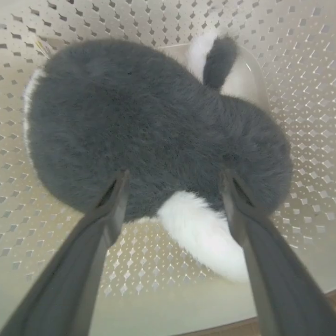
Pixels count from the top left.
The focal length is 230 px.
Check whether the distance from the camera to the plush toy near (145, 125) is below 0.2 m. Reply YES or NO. YES
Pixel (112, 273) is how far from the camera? roughly 20 cm
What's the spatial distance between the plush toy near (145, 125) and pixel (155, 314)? roughly 13 cm
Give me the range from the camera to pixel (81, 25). roughly 19 cm
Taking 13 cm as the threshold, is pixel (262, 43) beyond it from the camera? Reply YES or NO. YES
